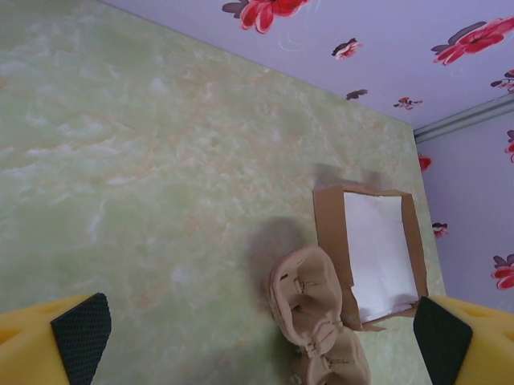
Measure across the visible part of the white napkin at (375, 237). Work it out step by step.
True size: about 19.9 cm
Endpoints: (368, 196), (388, 313)
Size in the image = sqrt((388 - 368)^2 + (313 - 196)^2) = 119 px
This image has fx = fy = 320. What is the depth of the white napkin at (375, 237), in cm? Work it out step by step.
Distance = focal length * true size / size in the image = 320 * 19.9 / 119 = 53.5 cm
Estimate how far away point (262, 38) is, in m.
0.436
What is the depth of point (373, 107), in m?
0.667
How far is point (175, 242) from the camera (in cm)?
34.2
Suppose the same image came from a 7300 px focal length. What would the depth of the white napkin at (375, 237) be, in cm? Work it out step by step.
Distance = focal length * true size / size in the image = 7300 * 19.9 / 119 = 1220.8 cm
